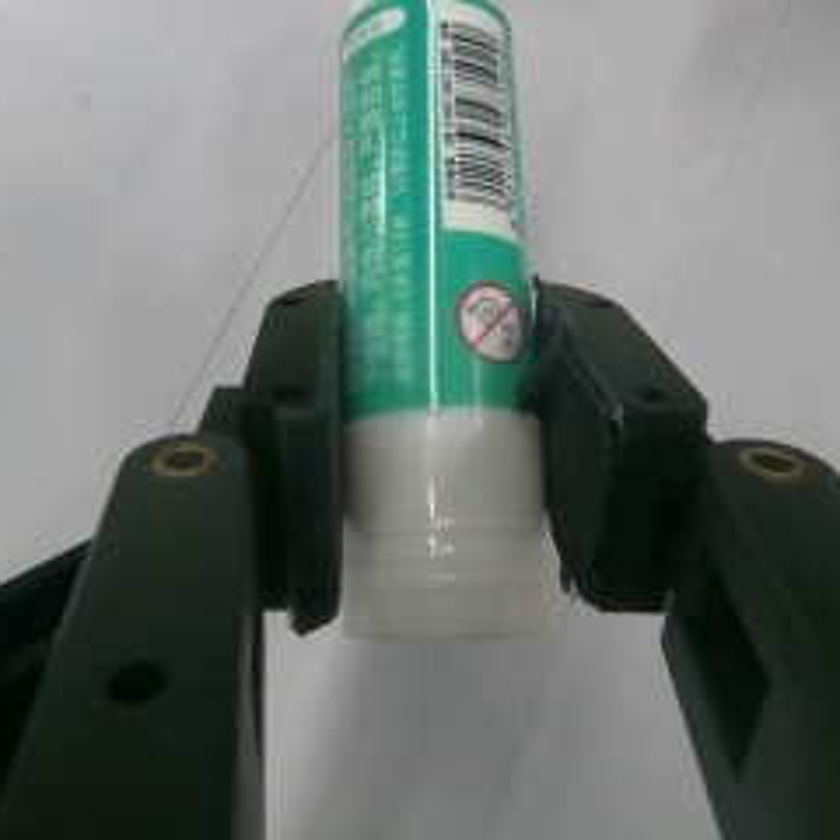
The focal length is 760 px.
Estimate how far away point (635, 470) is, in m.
0.071
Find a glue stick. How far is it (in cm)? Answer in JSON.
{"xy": [449, 551], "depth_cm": 7.8}
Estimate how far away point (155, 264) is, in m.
0.174
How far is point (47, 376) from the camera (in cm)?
16.6
